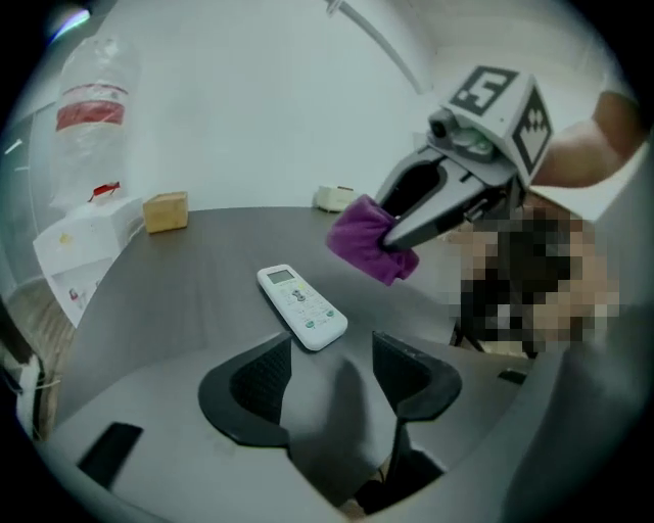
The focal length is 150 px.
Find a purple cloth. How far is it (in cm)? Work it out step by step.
Pixel: (355, 237)
Opposite edges: (356, 267), (395, 221)
Span in the image = sqrt((395 - 356)^2 + (267 - 221)^2) = 60 px
Actual span ≈ 5.6 cm
Depth = focal length * actual span / span in the image = 150 * 5.6 / 60 = 14.0 cm
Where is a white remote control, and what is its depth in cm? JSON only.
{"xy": [314, 320], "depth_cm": 14.3}
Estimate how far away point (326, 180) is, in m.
0.82
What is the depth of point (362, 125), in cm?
77.2
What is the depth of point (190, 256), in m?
0.22
